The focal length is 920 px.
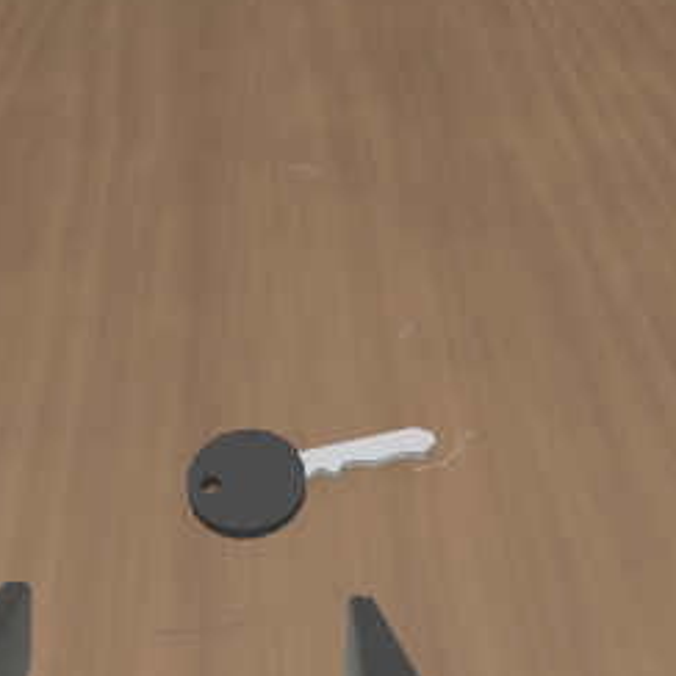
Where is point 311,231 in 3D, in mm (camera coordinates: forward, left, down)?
(250, 7, -29)

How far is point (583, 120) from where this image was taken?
0.943 ft

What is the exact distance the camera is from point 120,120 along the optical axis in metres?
0.290

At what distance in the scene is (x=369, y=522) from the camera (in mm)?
187

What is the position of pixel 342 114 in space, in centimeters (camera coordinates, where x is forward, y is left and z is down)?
(29.1, -0.1, -7.2)

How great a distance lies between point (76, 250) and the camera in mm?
244

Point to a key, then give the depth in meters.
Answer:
(278,475), 0.191 meters

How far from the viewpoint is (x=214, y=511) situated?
18.5cm

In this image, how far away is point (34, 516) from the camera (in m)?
0.187

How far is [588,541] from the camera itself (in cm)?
18.5

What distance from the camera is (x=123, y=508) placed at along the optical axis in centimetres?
18.9
